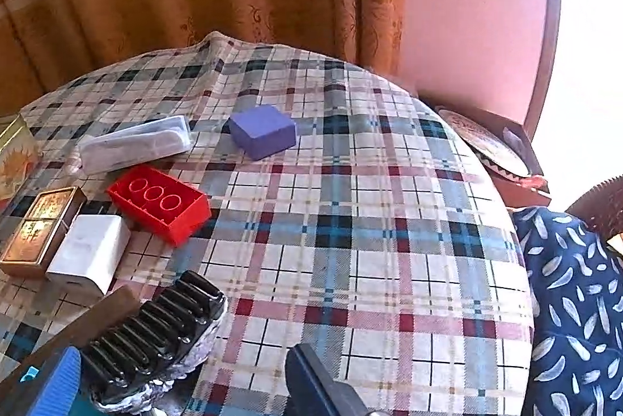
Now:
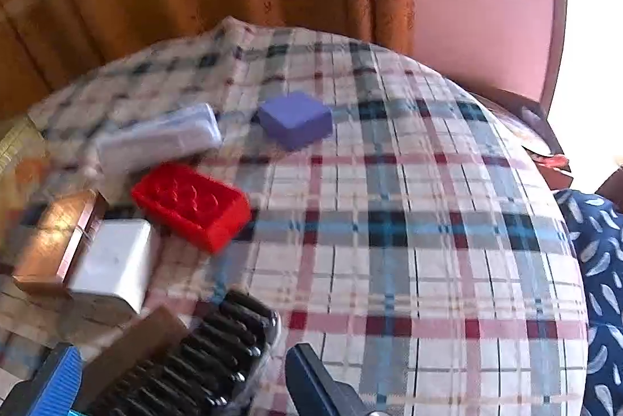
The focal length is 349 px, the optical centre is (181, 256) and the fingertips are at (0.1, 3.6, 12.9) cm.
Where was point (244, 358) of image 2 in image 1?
[192, 326]
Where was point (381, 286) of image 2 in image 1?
[322, 281]
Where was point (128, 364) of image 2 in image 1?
[90, 336]
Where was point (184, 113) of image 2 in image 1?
[161, 121]
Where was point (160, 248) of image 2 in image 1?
[129, 240]
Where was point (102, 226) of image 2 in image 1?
[79, 218]
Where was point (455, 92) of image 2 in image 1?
[419, 110]
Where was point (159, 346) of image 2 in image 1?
[118, 319]
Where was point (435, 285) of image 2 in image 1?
[373, 283]
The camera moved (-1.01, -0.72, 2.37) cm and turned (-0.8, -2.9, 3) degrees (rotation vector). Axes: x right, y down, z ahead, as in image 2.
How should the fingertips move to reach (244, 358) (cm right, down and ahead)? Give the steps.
In image 1: (192, 326)
Lens distortion: small
With the camera's turn undone = (192, 326) rotated by (0.8, 2.9, -3) degrees = (213, 320)
Shift in y = 320 - 358 = -38 px
Pixels from centre = 320 - 256 = 64 px
Depth = (focal length · move down - pixels from centre · move ahead) / shift = (349 · (-0.72) - 64 · 2.37) / (-38) = (-251.28 - 151.68) / (-38) = -402.96 / (-38) = 10.6 cm
Right of the camera = (x - centre x) · depth / focal length = (244 - 181) · 10.6 / 349 = 1.9 cm
Down from the camera = (y - centre y) · depth / focal length = (358 - 256) · 10.6 / 349 = 3.1 cm
Offset = (right, down, depth) - fingertips = (1.9, 3.1, 10.6) - (0.1, 3.6, 12.9) = (1.8, -0.5, -2.3) cm
Would the fingertips close on that exact spot? maybe
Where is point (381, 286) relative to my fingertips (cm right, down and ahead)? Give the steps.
In image 1: (322, 281)
Lens distortion: too large to triangulate
Depth ≈ 14.0 cm
Right of the camera ≈ 9.1 cm
Down from the camera ≈ 1.4 cm
Offset = (right, down, depth) - fingertips = (9.1, 1.4, 14.0) - (0.1, 3.6, 12.9) = (9.0, -2.2, 1.1) cm
Would the fingertips close on that exact spot? no
